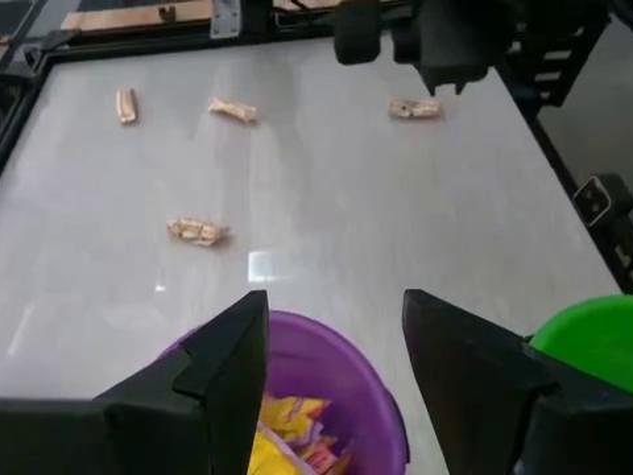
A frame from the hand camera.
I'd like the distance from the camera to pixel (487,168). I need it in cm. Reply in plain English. Pixel (487,168) sits 53.3cm from the camera.
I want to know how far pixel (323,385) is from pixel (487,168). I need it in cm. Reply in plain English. The segment joining pixel (323,385) and pixel (487,168) has a length of 35.7cm.
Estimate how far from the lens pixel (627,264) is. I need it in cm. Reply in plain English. As far as I can tell, pixel (627,264) is 44.8cm from the camera.
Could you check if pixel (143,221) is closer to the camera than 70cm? Yes.
